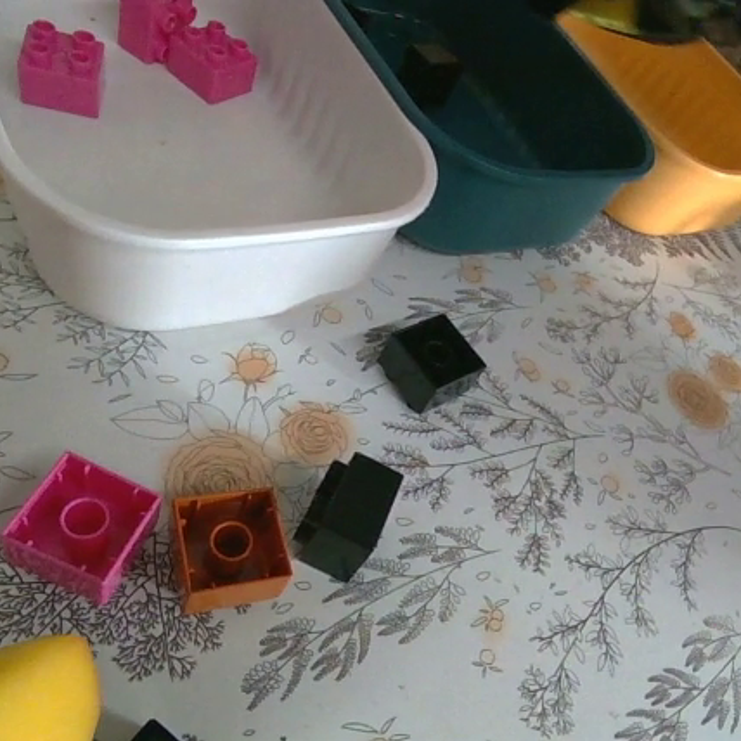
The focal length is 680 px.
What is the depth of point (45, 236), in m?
0.22
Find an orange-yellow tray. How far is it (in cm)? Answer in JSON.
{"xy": [726, 148], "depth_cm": 49.9}
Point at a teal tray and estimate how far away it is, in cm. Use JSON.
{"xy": [537, 142], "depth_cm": 43.0}
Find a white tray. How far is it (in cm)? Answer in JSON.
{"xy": [172, 212], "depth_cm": 29.7}
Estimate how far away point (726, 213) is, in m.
0.45
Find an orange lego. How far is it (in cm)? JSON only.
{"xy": [232, 553], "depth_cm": 21.7}
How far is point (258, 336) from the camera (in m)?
0.28
